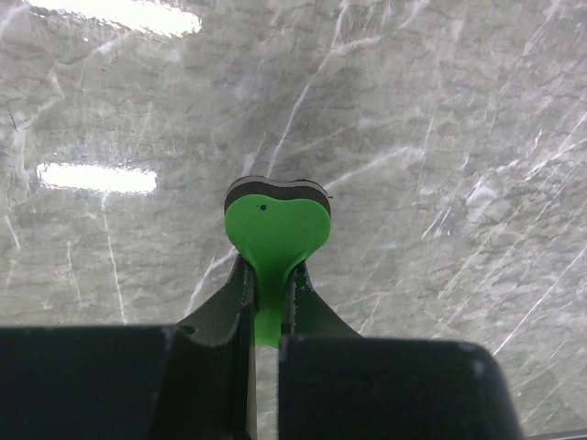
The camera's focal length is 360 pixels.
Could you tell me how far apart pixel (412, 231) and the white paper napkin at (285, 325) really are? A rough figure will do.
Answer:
I can't answer that: there isn't a white paper napkin in the photo.
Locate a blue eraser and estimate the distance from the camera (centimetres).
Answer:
I can't spot any blue eraser.
